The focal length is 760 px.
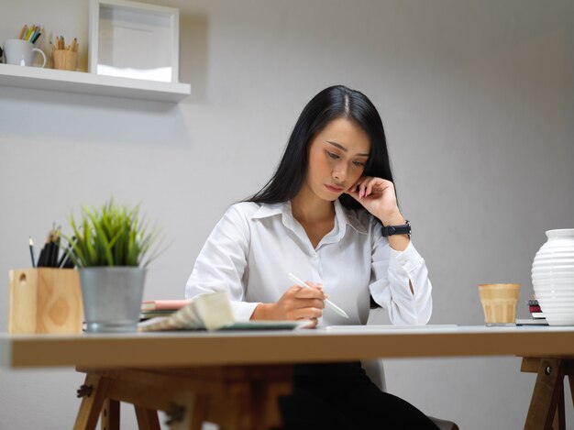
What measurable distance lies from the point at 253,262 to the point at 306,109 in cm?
49

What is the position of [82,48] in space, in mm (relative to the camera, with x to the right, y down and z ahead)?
(-806, -656, 2994)

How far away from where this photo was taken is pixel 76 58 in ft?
9.61

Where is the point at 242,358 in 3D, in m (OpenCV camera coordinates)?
(-0.05, 0.15, 0.81)

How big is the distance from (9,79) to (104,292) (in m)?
2.00

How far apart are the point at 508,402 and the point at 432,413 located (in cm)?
47

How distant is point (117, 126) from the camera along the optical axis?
304cm

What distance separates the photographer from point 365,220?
2.32 metres

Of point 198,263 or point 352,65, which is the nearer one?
point 198,263

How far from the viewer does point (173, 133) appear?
3.13 meters

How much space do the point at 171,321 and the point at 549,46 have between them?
3571 mm

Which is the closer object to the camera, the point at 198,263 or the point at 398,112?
the point at 198,263

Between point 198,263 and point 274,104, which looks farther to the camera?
point 274,104

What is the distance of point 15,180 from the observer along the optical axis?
9.43 feet

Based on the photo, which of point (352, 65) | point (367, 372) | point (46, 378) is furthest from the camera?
point (352, 65)

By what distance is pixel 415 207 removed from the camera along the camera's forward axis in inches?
143

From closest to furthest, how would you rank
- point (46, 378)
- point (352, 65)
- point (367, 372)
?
point (367, 372) < point (46, 378) < point (352, 65)

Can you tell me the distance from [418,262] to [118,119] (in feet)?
4.92

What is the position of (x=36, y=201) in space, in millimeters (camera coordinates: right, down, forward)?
(-953, -52, 2893)

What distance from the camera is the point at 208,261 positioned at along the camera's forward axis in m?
1.98

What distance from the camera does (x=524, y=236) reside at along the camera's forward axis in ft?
12.8

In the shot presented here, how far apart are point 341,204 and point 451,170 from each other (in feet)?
5.08

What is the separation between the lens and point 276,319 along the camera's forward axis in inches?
60.4
